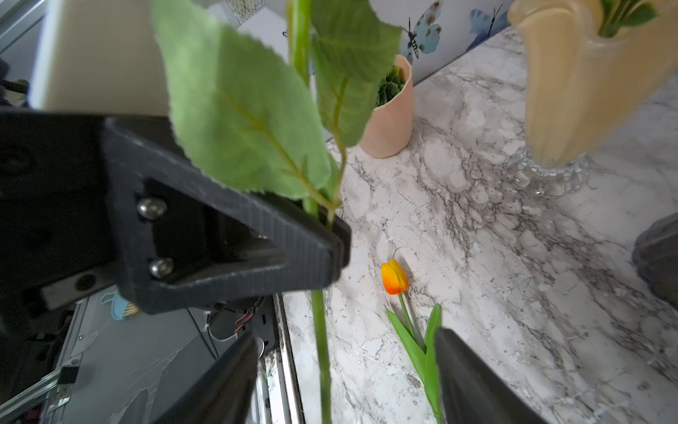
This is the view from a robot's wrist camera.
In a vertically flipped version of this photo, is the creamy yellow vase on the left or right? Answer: right
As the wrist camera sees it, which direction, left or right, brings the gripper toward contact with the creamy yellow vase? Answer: right
